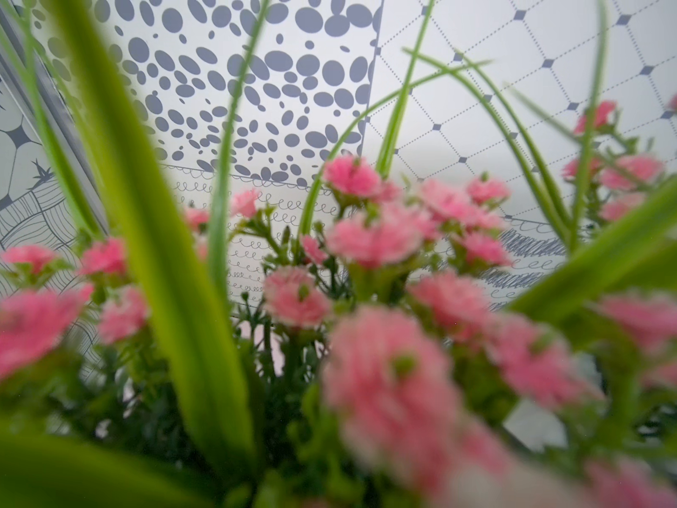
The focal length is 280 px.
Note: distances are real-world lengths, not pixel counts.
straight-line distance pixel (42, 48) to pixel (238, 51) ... 235 mm
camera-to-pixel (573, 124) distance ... 275 mm
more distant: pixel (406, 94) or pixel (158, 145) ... pixel (158, 145)
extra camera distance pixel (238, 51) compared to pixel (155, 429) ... 198 mm
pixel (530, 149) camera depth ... 293 mm
